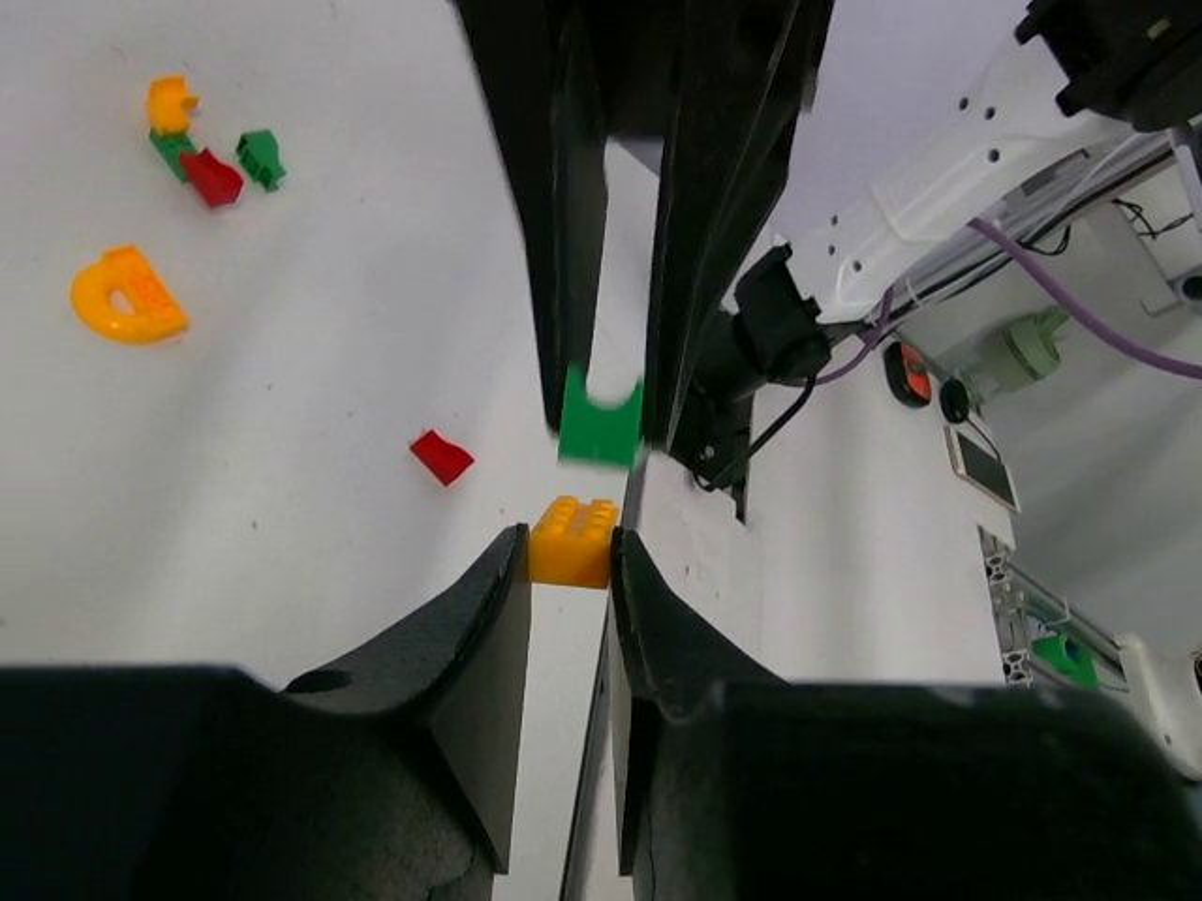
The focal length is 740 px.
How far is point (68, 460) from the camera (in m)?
0.32
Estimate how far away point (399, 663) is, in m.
0.08
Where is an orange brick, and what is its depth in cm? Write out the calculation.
Location: (573, 541)
Endpoints: (530, 537), (609, 545)
Span in the image = sqrt((609 - 530)^2 + (545 - 537)^2) = 79 px
Actual span ≈ 1.4 cm
Depth = focal length * actual span / span in the image = 740 * 1.4 / 79 = 13.1 cm
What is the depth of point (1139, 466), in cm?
116.3
